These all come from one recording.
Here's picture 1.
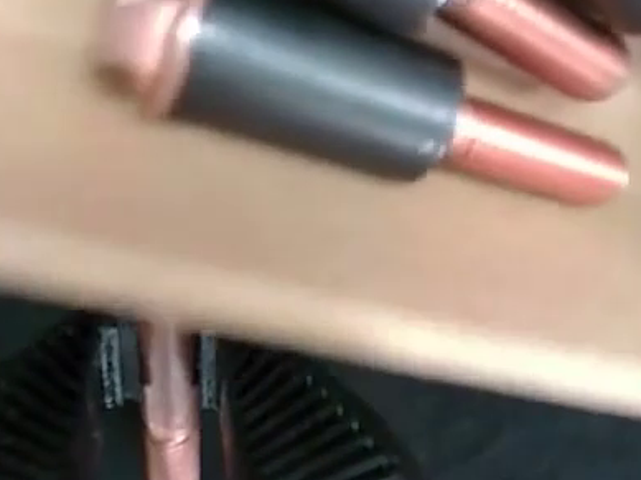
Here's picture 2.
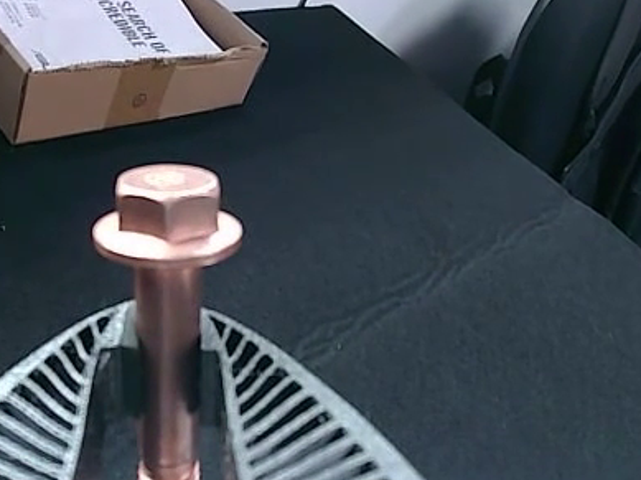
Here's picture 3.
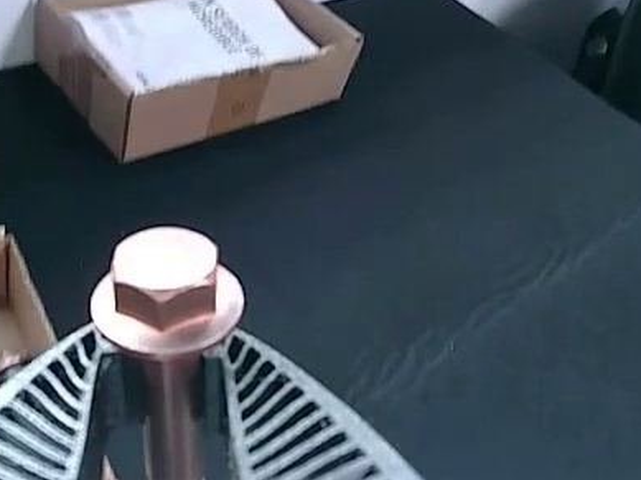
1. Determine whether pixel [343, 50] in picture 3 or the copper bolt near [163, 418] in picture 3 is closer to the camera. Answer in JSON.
{"result": "copper bolt near [163, 418] in picture 3"}
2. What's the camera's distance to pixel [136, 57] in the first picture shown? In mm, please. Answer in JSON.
{"result_mm": 83}
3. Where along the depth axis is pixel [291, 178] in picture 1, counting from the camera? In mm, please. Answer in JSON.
{"result_mm": 93}
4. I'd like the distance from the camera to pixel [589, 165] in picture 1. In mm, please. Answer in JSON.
{"result_mm": 108}
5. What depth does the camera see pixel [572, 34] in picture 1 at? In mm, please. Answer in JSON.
{"result_mm": 95}
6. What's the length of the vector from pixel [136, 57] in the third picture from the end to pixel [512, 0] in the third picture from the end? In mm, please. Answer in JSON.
{"result_mm": 45}
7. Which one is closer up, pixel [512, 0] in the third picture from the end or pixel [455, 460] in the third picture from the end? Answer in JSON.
{"result": "pixel [512, 0] in the third picture from the end"}
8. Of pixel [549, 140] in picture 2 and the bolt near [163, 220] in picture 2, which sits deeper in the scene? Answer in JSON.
{"result": "pixel [549, 140] in picture 2"}
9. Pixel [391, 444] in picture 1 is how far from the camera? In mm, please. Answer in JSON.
{"result_mm": 93}
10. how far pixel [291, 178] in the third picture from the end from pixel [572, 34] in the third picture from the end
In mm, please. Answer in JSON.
{"result_mm": 38}
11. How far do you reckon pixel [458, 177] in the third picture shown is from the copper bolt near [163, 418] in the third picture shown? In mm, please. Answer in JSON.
{"result_mm": 437}
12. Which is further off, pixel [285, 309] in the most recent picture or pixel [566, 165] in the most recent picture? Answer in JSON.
{"result": "pixel [566, 165] in the most recent picture"}
